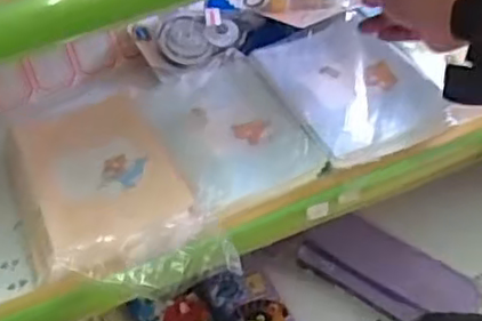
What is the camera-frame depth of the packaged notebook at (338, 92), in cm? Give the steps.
Opposite edges: (251, 57), (447, 124)
Real span parallel to the image plane ≈ 20.5 cm
Apparent span = √((447 − 251)² + (124 − 57)²) = 207 px
Focal length ≈ 730 px
Distance = focal length × real span / apparent span = 730 × 20.5 / 207 = 72.3 cm
